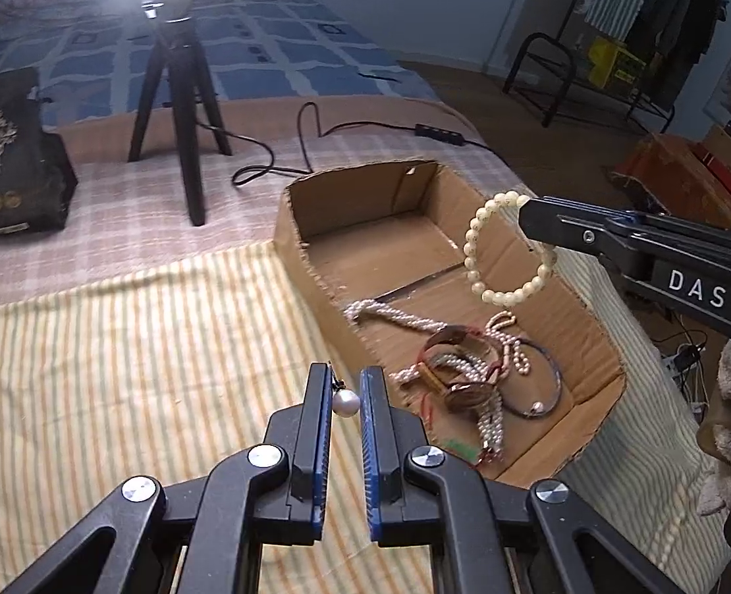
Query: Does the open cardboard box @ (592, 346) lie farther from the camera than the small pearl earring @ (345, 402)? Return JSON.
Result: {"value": true}
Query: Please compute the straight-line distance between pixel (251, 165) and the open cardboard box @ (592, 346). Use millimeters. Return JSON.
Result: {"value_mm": 365}
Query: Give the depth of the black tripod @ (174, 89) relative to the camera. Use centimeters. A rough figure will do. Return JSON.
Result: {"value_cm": 27}
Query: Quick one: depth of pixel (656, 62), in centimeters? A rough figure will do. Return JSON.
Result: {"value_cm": 163}
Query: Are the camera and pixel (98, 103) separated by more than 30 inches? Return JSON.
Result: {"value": false}
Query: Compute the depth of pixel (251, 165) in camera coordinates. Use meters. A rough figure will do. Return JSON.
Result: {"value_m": 0.40}
